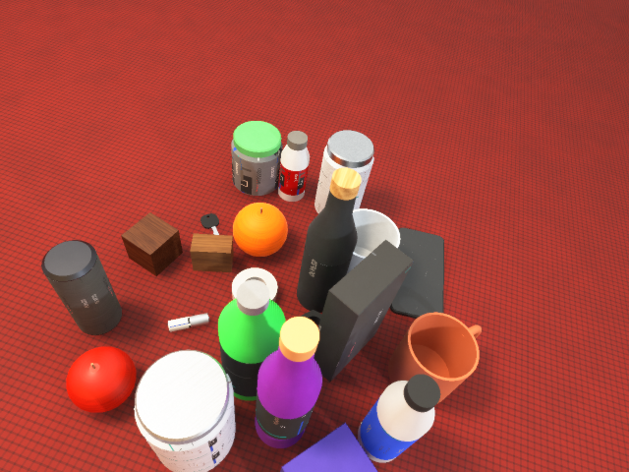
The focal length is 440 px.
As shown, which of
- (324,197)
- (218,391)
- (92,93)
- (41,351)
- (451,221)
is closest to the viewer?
(218,391)

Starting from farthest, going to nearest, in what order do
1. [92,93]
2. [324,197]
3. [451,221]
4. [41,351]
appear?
[92,93]
[451,221]
[324,197]
[41,351]

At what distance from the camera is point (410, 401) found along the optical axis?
389 mm

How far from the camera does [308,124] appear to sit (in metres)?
0.862

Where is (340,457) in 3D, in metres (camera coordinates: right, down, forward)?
(0.027, 0.227, 0.452)

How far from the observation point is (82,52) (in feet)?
3.002

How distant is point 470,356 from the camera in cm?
52.0

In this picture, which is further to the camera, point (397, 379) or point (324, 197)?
point (324, 197)

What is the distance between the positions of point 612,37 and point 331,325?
1.357 m

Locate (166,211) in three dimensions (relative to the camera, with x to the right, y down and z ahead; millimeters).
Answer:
(-230, -37, 686)

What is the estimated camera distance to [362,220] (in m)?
0.637

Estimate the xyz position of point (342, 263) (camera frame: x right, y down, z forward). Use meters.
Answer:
(0.033, 0.032, 0.522)

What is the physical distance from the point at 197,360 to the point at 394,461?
264 millimetres

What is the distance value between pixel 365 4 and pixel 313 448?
3.791 ft

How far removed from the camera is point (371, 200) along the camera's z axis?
2.483 feet

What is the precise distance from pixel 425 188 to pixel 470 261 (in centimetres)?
16.2

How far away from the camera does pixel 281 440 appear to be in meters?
0.469

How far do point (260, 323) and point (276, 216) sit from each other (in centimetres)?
23.5

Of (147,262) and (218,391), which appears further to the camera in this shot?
(147,262)

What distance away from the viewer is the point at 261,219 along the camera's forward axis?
1.991 ft

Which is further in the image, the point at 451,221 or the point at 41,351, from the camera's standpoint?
the point at 451,221

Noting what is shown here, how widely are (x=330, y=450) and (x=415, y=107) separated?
0.723 metres

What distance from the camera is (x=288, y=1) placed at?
46.07 inches
